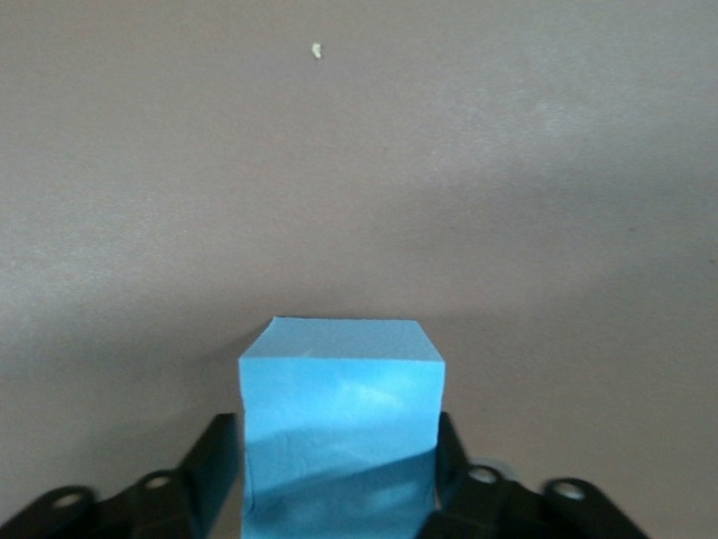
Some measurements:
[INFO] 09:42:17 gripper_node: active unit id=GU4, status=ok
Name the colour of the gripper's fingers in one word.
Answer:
Black
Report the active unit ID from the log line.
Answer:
The active unit ID is GU4.
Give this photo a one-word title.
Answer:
Grasp
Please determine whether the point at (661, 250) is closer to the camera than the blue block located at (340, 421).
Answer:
No.
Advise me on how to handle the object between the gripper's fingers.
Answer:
Hold it gently by its opposite sides so that its papery-looking surface doesn't get crushed.
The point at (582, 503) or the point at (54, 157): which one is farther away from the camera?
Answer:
point at (54, 157)
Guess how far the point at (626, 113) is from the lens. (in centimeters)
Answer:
17.8
